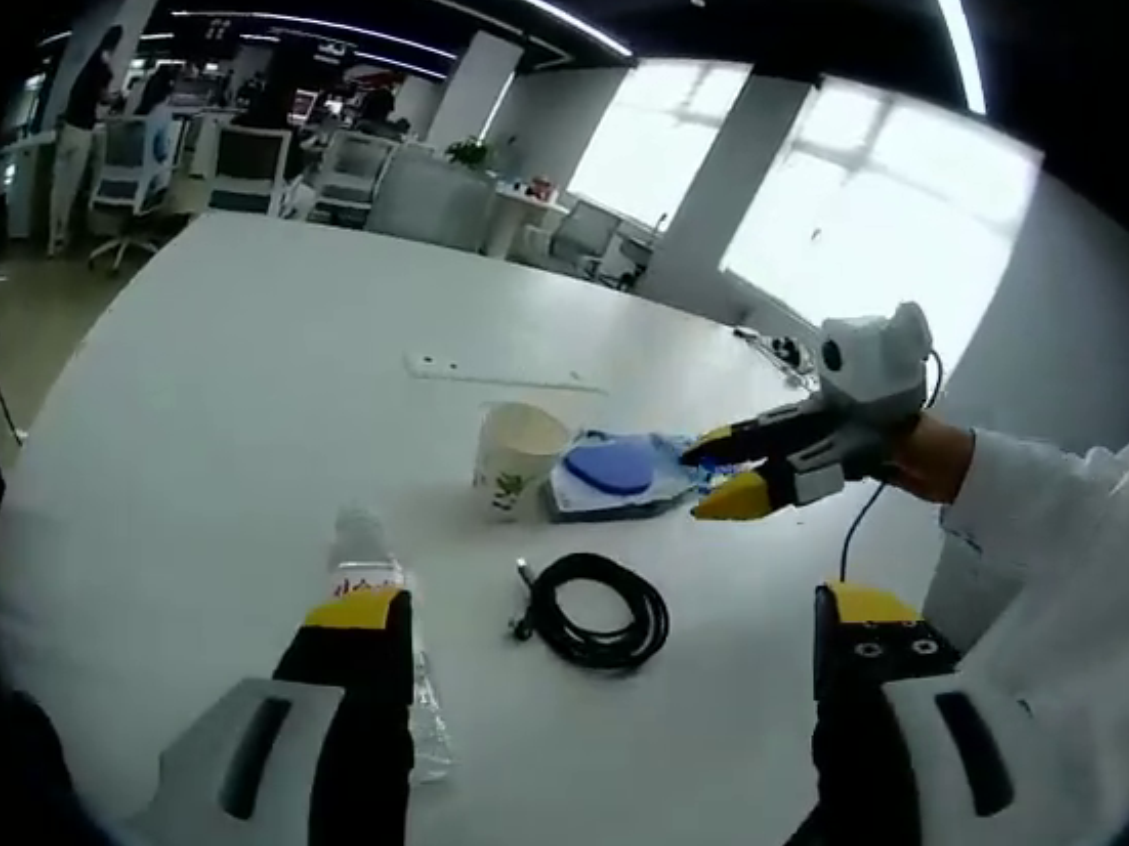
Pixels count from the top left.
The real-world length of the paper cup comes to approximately 90 mm.
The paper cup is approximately 56 mm in width.
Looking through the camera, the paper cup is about 313 mm away.
